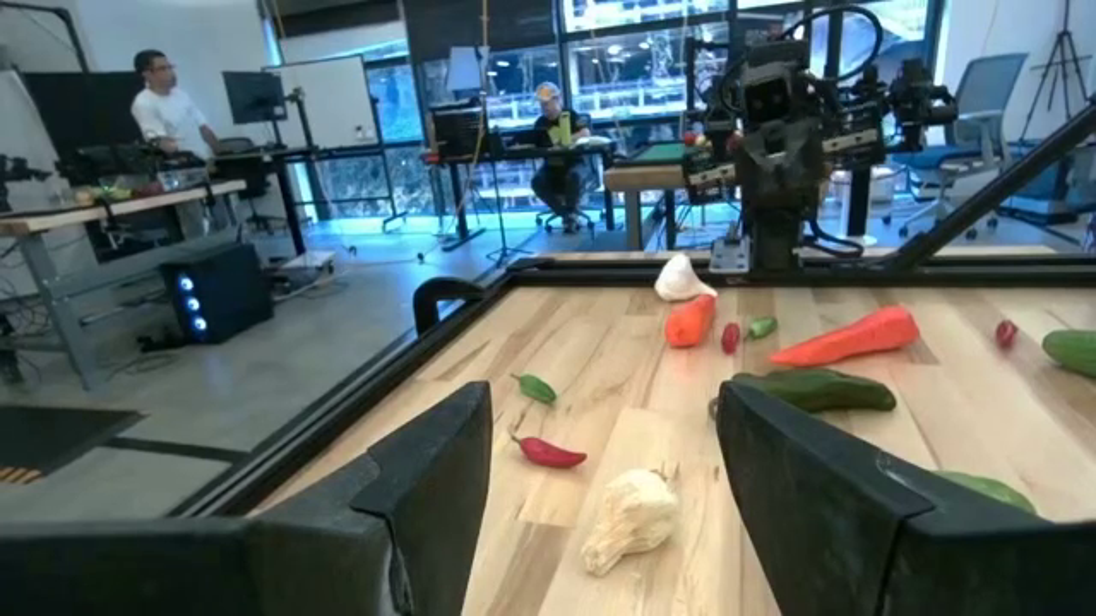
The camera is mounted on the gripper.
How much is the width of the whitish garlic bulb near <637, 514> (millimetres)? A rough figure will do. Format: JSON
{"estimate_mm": 37}

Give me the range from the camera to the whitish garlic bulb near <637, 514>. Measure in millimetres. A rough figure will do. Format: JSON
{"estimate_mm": 306}

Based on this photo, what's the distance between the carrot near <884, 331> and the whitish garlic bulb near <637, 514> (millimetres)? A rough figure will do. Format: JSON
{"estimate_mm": 333}

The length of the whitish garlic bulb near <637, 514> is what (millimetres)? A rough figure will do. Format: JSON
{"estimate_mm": 59}

